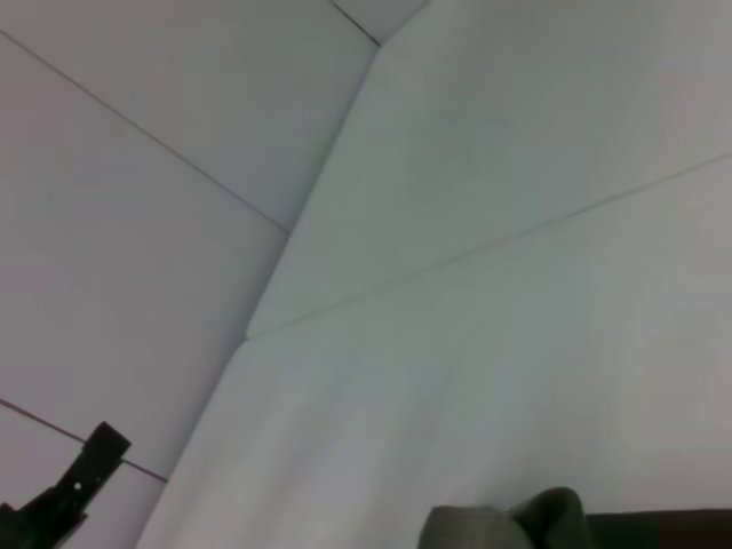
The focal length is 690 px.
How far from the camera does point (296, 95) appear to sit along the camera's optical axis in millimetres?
1093

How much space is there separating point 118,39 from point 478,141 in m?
0.550

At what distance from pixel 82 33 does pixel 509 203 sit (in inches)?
25.76

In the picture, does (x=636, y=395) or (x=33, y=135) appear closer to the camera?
(x=636, y=395)

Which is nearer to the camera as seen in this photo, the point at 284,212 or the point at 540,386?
the point at 540,386

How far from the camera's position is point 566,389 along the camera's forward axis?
39.7 centimetres

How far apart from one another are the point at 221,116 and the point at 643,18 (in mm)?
629

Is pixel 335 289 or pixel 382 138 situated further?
pixel 382 138

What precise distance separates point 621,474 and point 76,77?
83.6 centimetres

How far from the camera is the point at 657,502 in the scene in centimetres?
31.2

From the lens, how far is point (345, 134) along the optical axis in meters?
1.083

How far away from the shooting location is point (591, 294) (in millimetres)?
426

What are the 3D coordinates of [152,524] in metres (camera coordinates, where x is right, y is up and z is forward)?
(-0.256, -0.288, 0.816)

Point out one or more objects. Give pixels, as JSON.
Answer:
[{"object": "shirt", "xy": [504, 525]}]

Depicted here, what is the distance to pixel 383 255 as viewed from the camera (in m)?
0.712

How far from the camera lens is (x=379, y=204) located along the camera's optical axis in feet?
2.630

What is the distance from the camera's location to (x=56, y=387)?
0.830 metres

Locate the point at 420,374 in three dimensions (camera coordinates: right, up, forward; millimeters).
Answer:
(36, -74, 529)
